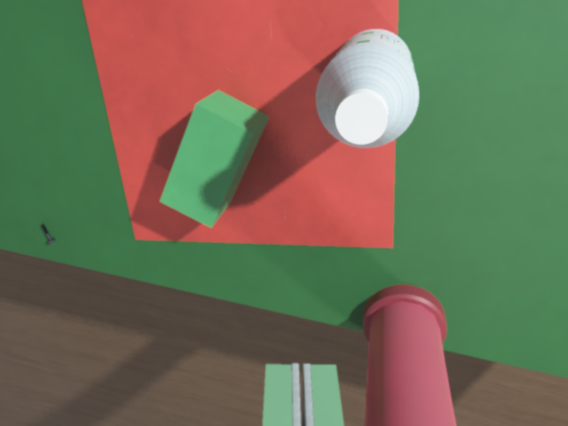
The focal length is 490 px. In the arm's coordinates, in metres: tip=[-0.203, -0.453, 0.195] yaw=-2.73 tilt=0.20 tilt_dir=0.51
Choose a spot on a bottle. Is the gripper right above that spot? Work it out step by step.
Bottle: at (370, 80)
Going straight down, the gripper lands at: (362, 120)
Error right in the image ≈ 0.001 m
Error up in the image ≈ 0.018 m
Image right, in the arm's axes = (cos(yaw), sin(yaw)) = (cos(-2.73), sin(-2.73)) = (-0.916, -0.400)
Image up, in the arm's axes = (-sin(yaw), cos(yaw)) = (0.400, -0.916)
Move = error right × image right + error up × image up = 0.001 × (-0.916, -0.400) + 0.018 × (0.400, -0.916) = (0.006, -0.017) m
Target = tip + move = (-0.203, -0.453) + (0.006, -0.017) = (-0.197, -0.470) m
Length of the move = √(0.006² + (-0.017)²) = 0.018 m
Lined up (within 0.02 m)? 0.018 < 0.02, so yes
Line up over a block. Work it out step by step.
Block: at (213, 157)
Going straight down, the gripper lands at: (362, 120)
Error right in the image ≈ -0.138 m
Error up in the image ≈ -0.073 m
Image right, in the arm's axes = (cos(yaw), sin(yaw)) = (cos(-2.73), sin(-2.73)) = (-0.916, -0.400)
Image up, in the arm's axes = (-sin(yaw), cos(yaw)) = (0.400, -0.916)
Move = error right × image right + error up × image up = -0.138 × (-0.916, -0.400) + (-0.073) × (0.400, -0.916) = (0.097, 0.122) m
Target = tip + move = (-0.203, -0.453) + (0.097, 0.122) = (-0.106, -0.331) m
Length of the move = √(0.097² + 0.122²) = 0.156 m
Lined up before the move (within 0.02 m)? 0.156 ≥ 0.02, so no
